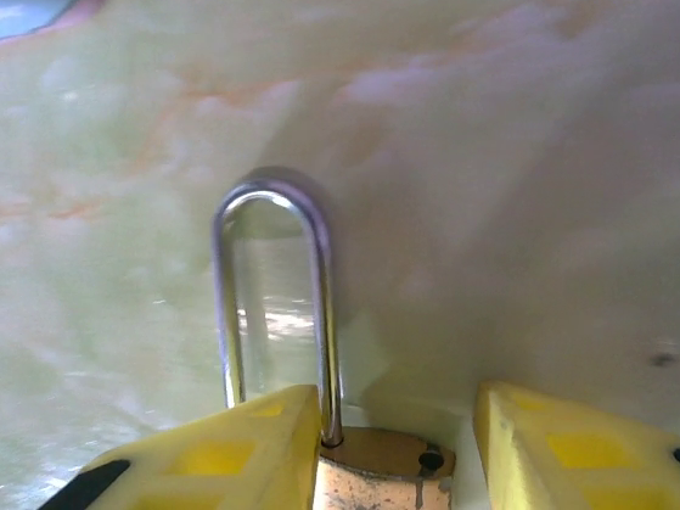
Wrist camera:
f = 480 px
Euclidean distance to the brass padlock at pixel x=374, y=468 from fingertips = 1.5 cm
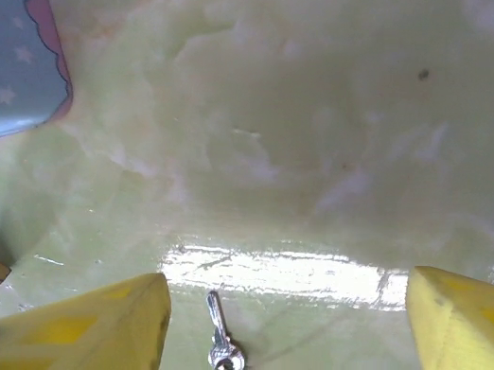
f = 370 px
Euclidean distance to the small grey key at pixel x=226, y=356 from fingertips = 7.5 cm
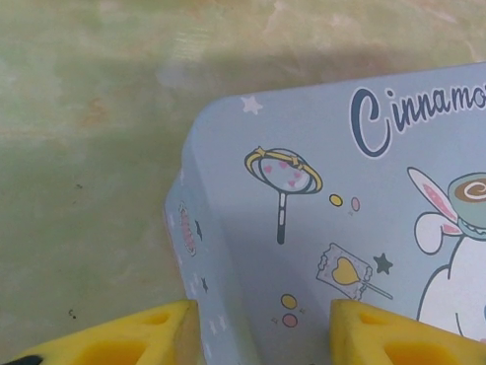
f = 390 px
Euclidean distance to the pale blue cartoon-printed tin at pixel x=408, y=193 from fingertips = 5.3 cm
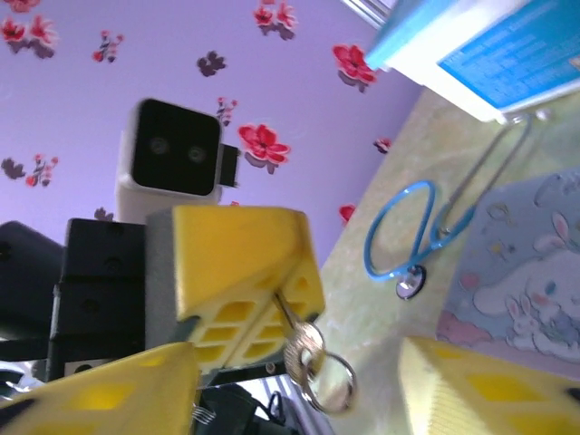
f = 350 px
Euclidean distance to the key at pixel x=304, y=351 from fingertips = 0.3 cm
